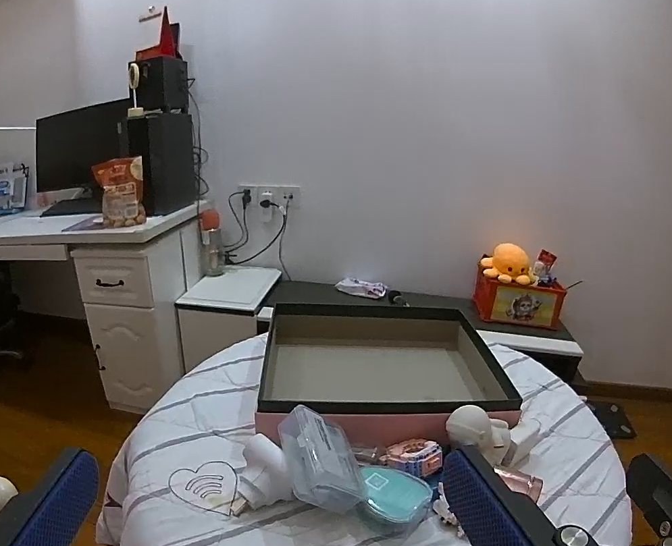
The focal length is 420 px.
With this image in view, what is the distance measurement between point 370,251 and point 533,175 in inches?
29.14

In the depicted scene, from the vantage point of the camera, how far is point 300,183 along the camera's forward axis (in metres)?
1.608

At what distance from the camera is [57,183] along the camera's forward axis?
151.3 cm

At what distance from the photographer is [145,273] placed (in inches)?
47.25

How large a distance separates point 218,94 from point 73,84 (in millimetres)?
766

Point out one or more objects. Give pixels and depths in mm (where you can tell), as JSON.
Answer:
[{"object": "teal case", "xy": [396, 493], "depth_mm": 312}, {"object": "white desk", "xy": [88, 263], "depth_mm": 1198}, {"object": "empty black-rimmed pink box", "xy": [382, 361], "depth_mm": 564}, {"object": "clear plastic case", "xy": [319, 459]}]

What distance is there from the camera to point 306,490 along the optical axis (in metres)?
0.282

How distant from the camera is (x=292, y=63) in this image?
1455mm

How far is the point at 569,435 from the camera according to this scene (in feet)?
1.384

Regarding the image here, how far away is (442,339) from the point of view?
625 mm

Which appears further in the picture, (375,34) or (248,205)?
(248,205)

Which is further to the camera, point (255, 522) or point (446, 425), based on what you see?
point (446, 425)

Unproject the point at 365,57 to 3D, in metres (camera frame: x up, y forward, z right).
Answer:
(0.816, 1.423, 0.139)

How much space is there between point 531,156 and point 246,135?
3.676 feet

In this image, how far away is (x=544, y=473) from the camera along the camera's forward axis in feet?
1.197

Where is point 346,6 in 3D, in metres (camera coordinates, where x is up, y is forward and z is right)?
(1.025, 1.363, 0.085)

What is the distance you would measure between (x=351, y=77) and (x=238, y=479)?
1.460 m

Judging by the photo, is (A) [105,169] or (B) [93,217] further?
(B) [93,217]
